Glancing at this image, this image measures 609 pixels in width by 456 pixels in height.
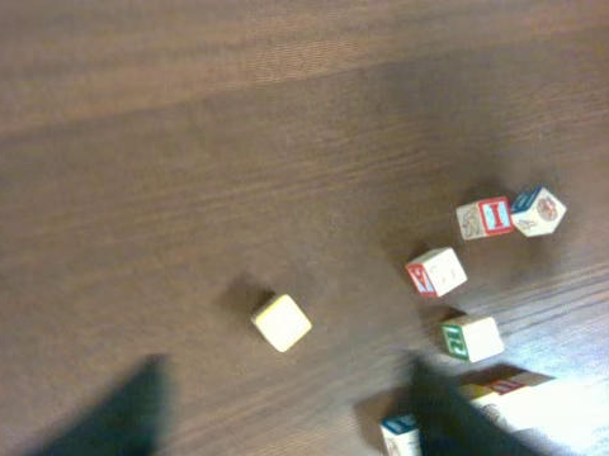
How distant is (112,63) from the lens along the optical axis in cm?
32.2

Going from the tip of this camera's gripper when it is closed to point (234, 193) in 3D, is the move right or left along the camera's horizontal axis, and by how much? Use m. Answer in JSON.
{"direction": "left", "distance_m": 0.052}

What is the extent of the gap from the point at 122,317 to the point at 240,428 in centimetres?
12.1

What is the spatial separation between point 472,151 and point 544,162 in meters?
0.082

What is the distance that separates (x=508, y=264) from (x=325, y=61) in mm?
250

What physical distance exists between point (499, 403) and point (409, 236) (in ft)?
0.494

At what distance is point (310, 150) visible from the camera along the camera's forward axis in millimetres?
353

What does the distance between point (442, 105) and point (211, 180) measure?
22.9 centimetres

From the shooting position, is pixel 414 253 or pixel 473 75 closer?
pixel 414 253

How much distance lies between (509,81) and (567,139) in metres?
0.085

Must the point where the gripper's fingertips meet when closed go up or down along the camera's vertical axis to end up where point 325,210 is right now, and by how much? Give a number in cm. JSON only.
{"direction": "up", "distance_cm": 4.8}

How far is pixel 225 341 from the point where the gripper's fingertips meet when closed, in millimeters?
230

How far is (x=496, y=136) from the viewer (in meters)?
0.405

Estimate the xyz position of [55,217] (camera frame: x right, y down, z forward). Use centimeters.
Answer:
(-18.3, -0.8, 29.4)

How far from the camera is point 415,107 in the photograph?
38.7cm

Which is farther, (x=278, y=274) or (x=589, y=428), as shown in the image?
(x=589, y=428)

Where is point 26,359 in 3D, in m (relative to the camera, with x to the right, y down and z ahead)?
(-0.193, 0.091, 0.275)

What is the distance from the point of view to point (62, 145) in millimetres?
303

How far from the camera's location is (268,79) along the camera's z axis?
35.3cm

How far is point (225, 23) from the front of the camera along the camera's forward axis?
1.152ft

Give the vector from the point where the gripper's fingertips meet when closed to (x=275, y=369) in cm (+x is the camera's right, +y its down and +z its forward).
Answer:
(-1.8, 7.6, 22.4)

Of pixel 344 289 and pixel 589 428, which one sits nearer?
pixel 344 289

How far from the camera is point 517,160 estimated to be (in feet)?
1.334

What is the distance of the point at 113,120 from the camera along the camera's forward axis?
0.315 meters

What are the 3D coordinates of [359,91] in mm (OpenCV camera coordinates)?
(49, -123, 374)
